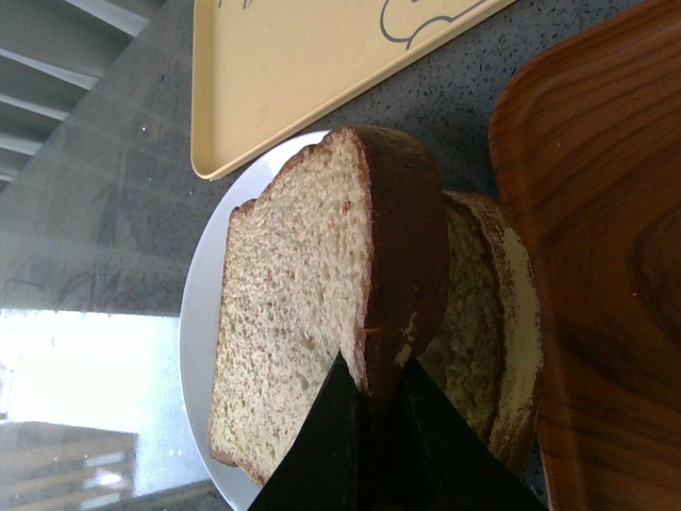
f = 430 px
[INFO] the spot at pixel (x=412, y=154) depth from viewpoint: 4.1 in
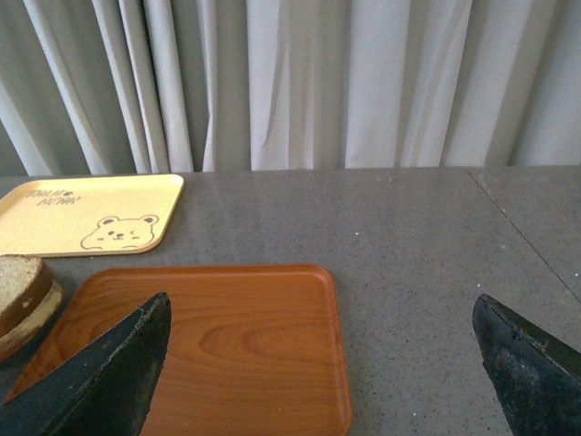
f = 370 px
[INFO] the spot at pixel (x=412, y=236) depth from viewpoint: 20.9 in
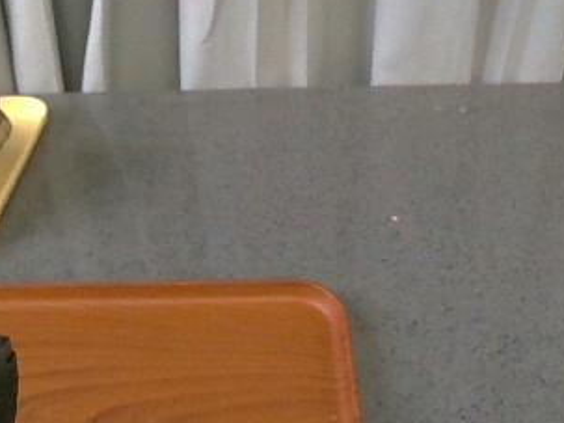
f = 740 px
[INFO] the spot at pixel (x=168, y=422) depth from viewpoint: 15.2 in
